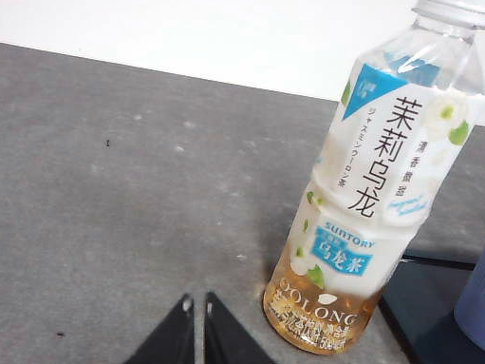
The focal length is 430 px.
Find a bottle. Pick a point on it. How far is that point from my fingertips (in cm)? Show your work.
Where the fingertips would meet: at (203, 306), depth ≈ 12.3 cm
Bottle: at (415, 95), depth ≈ 18.4 cm
Forward = object depth − fingertip depth = 18.4 − 12.3 = 6.1 cm
Right of the fingertips ≈ 9.0 cm
Down from the fingertips ≈ -7.5 cm
Straight-line distance = √(forward² + right² + down²) = √(6.1² + 9.0² + (-7.5)²) = 13.2 cm
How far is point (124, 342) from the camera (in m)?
0.252
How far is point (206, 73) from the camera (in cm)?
70.7
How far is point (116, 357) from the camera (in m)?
0.242
